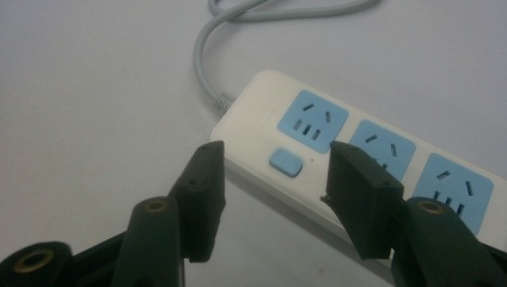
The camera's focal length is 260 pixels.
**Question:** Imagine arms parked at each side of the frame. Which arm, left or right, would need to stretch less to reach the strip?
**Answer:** right

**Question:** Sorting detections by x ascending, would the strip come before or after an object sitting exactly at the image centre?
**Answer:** after

